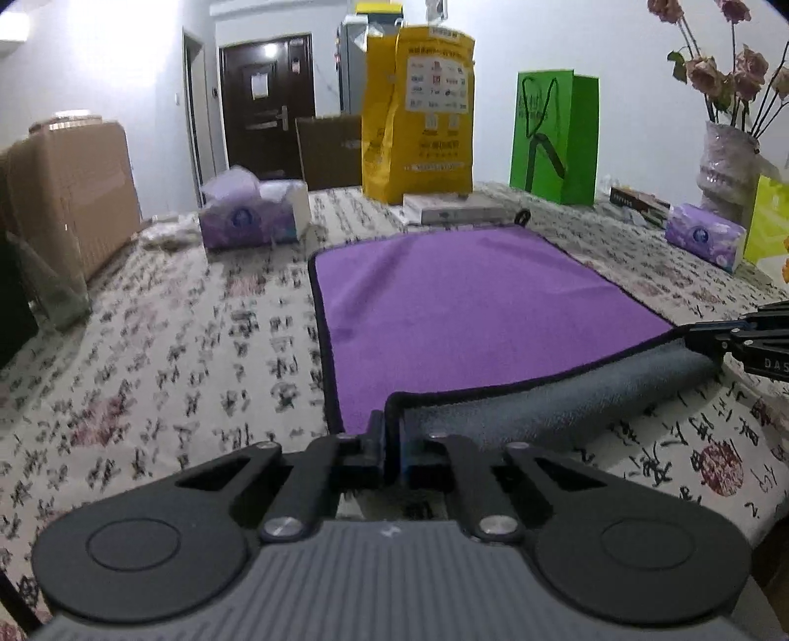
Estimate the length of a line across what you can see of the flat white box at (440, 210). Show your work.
True size ≈ 16.0 cm
Edge pixels: (401, 210), (509, 210)
Apparent size = 509 − 401 = 108 px
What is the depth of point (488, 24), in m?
1.274
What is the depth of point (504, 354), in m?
0.239
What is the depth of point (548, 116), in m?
0.578
